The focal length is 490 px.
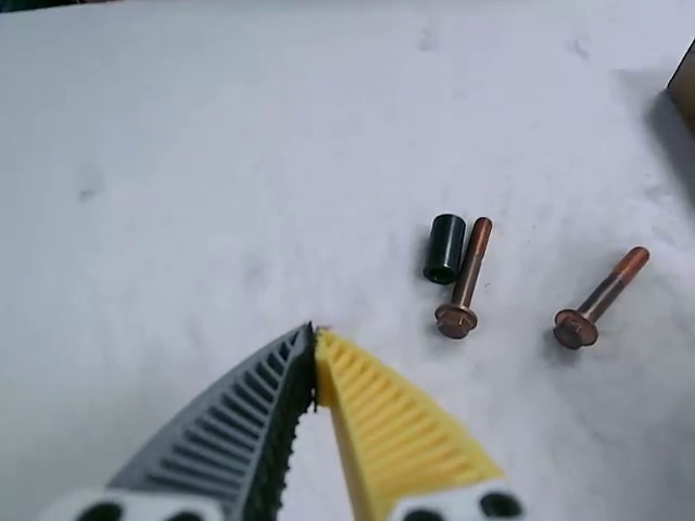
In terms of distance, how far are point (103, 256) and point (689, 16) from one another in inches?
17.64

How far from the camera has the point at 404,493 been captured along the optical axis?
8.2 cm

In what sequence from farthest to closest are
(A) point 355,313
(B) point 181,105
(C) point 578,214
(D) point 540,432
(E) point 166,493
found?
(B) point 181,105, (C) point 578,214, (A) point 355,313, (D) point 540,432, (E) point 166,493

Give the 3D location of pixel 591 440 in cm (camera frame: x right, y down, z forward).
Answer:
(10.4, 7.7, 21.2)

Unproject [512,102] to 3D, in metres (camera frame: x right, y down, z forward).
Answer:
(0.109, -0.106, 0.327)

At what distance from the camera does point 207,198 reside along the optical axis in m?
0.294

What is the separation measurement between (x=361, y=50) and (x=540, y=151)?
15.3cm

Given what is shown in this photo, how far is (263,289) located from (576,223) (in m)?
0.176

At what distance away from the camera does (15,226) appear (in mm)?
290

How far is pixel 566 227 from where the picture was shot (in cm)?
27.2

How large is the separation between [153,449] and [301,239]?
0.194 meters

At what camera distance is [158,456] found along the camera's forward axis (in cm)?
8.5

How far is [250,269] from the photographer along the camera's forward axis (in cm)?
26.5

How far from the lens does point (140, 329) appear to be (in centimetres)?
24.9

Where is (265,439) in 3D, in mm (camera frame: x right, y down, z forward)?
(-15, 33, 90)

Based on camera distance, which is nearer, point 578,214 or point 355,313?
point 355,313

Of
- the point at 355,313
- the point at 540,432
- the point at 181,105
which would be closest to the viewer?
the point at 540,432

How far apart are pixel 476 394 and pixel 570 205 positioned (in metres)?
0.128

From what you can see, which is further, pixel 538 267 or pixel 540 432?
pixel 538 267

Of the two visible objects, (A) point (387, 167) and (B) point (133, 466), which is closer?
(B) point (133, 466)

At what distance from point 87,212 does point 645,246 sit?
31.6 centimetres

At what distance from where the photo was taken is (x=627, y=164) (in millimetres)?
295

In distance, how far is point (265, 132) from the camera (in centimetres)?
32.2
